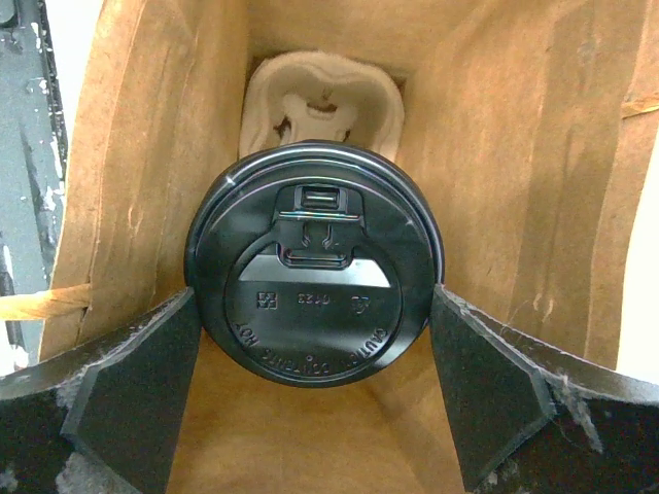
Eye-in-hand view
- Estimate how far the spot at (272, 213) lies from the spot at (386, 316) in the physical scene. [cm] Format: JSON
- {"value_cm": 5.1}
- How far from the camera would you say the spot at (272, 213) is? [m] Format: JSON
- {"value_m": 0.132}
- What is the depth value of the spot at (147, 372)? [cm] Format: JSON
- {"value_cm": 9.9}
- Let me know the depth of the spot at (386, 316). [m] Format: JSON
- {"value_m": 0.147}
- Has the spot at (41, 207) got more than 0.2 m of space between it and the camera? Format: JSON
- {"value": true}
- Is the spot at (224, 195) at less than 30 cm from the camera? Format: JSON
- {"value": true}
